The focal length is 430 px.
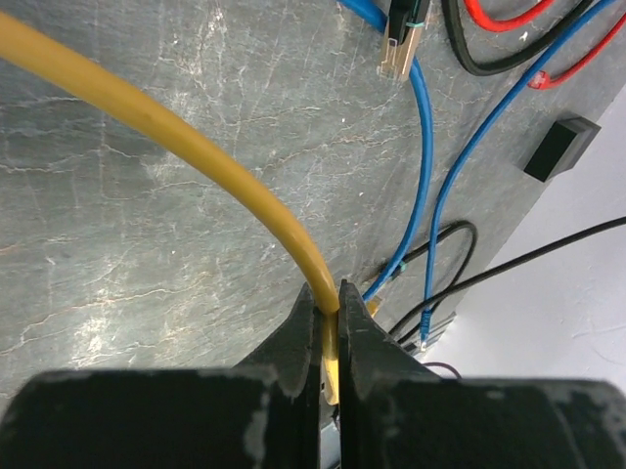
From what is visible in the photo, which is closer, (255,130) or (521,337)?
(255,130)

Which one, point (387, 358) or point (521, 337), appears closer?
point (387, 358)

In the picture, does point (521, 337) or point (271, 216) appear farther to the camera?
point (521, 337)

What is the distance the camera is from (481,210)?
468 mm

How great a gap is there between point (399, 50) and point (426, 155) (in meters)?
0.095

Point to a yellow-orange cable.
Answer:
[160,122]

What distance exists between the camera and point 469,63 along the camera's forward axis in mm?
229

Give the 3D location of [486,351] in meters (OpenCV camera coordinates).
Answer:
(0.339, 0.228, 0.805)

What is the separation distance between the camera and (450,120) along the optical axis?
269 millimetres

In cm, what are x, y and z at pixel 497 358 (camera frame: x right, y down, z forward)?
(35.6, 23.9, 79.3)

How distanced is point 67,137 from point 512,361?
840 millimetres

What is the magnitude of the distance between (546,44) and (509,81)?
0.122 ft

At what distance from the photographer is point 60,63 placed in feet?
0.243

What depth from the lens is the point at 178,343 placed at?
20.9cm

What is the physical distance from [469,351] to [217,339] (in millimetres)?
717

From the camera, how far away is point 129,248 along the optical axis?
0.497 ft

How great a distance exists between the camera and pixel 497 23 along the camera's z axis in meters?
0.218

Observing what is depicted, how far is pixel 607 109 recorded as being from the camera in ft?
2.200
